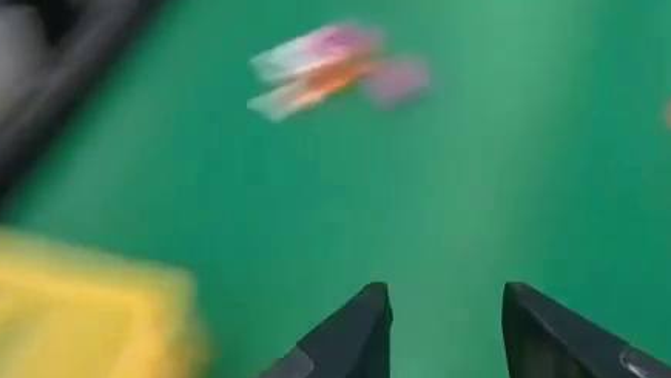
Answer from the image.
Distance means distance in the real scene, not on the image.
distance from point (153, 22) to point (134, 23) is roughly 1.4 cm
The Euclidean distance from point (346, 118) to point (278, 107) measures 4.6 cm.
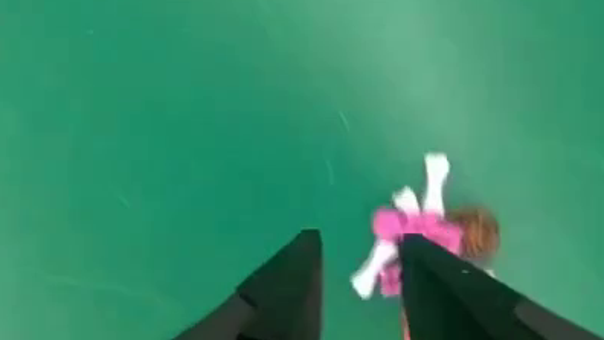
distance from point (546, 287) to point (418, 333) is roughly 13.6 cm
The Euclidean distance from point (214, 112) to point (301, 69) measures 4.1 cm.
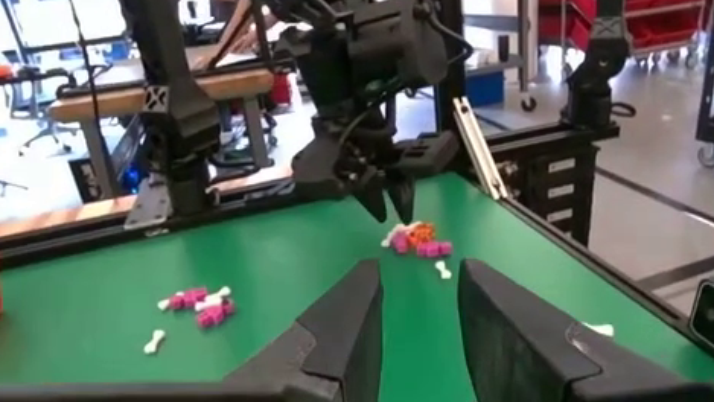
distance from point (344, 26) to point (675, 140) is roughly 330.4 cm
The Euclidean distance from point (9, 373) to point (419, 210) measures 43.5 cm.
